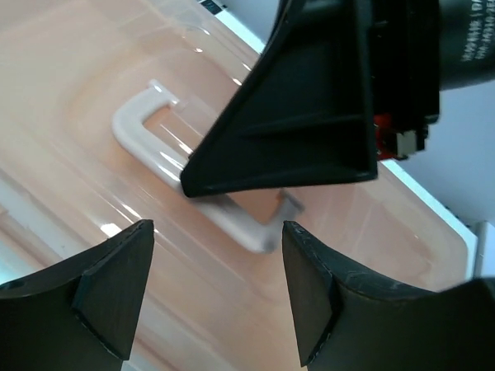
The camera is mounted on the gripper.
Centering the tool tip on the lid at 58,181 calls for a sideways translation of 11.0cm to the left.
